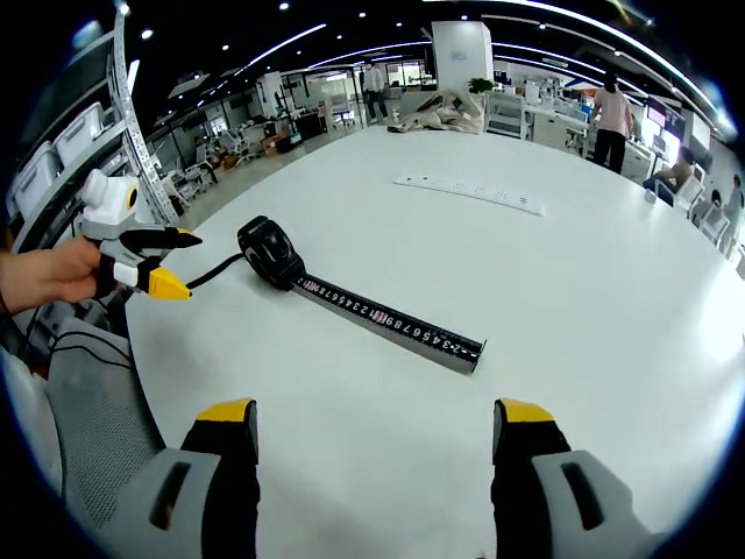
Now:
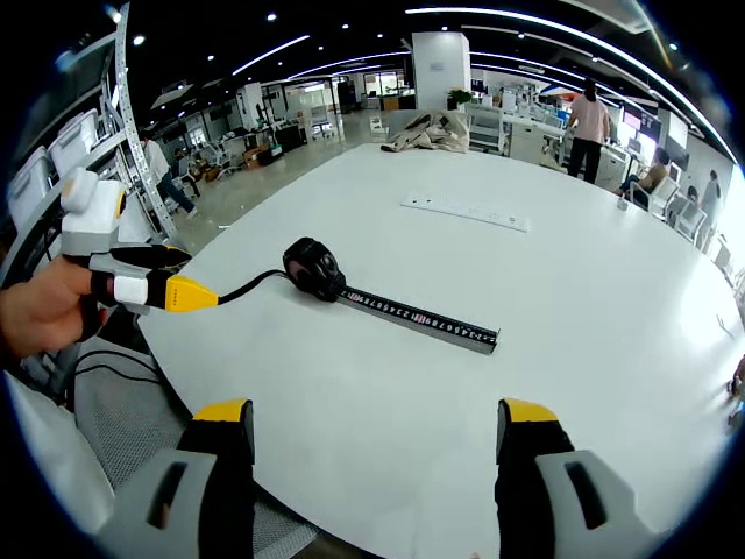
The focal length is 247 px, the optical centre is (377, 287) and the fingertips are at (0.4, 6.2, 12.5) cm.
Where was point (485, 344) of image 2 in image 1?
[464, 361]
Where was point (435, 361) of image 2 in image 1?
[405, 374]
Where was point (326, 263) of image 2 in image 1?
[273, 244]
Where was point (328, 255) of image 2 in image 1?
[277, 234]
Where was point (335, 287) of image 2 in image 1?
[290, 272]
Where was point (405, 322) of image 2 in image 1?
[363, 320]
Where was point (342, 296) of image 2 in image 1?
[298, 284]
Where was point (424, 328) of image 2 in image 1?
[386, 332]
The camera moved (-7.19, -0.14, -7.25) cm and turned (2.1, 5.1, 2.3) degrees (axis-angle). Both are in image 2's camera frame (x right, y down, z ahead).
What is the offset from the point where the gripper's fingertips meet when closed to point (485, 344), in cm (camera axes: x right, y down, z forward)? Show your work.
Same point in image 1: (464, 361)
Lens distortion: too large to triangulate
Estimated depth ≈ 27.1 cm
Right of the camera ≈ 13.1 cm
Down from the camera ≈ 6.8 cm
From the fingertips = (right, down, depth) - fingertips = (13.1, 6.8, 27.1) - (0.4, 6.2, 12.5) = (12.7, 0.6, 14.6) cm
Would closing now pinch that exact spot? no
